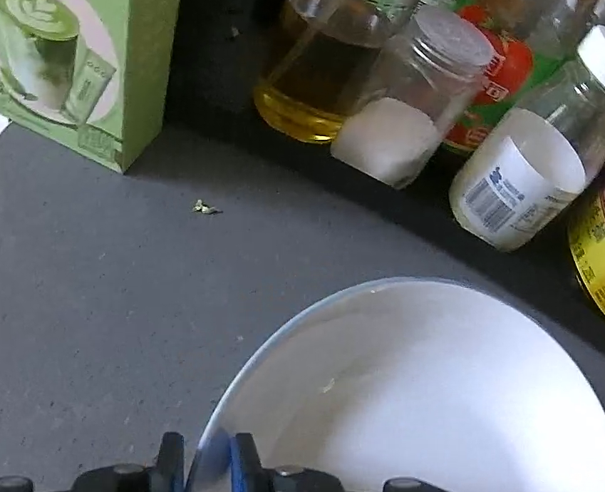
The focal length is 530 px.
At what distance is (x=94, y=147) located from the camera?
0.787 ft

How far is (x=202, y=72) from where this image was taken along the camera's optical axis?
29.1 centimetres

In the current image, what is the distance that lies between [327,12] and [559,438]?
0.703 ft

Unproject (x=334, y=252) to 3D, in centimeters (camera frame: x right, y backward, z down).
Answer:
(1.6, -26.4, 0.3)

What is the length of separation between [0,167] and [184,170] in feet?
0.309

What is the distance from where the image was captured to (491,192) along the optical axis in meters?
0.264

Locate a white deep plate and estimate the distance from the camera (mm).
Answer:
[416, 401], 210 mm

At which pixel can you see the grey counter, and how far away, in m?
(17, 301), 0.201 m

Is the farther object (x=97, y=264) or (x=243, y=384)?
(x=97, y=264)

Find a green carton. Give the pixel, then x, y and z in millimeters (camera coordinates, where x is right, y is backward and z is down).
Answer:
[67,1], at (-84, -174, -97)

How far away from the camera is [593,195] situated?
28.2cm

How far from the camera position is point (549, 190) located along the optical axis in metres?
0.245

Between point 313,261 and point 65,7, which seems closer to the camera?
point 65,7

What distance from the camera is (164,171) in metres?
0.257

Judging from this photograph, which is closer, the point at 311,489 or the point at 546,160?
the point at 311,489

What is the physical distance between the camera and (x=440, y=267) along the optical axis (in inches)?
11.14

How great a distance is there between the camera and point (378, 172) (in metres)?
0.265

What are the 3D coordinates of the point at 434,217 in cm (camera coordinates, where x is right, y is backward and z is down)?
(7.0, -27.7, -1.6)

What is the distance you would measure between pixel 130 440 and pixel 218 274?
8.4 centimetres

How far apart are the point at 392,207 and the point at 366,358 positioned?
9.9 cm
